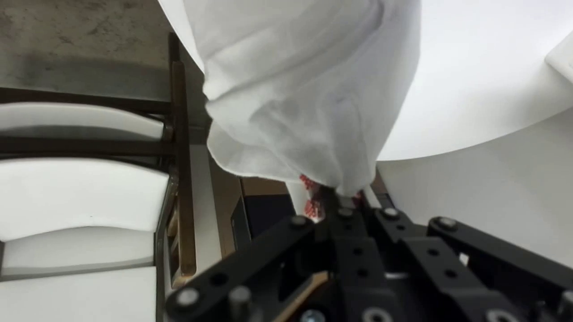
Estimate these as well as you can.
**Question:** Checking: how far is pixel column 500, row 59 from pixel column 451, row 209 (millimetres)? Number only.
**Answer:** 623

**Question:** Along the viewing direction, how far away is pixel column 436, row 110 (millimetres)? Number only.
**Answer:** 532

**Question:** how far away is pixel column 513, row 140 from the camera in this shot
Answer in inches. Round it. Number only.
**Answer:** 33

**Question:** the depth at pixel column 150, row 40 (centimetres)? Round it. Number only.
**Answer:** 109

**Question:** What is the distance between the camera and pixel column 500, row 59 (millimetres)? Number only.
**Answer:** 460

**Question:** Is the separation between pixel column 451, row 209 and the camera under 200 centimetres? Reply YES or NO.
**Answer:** YES

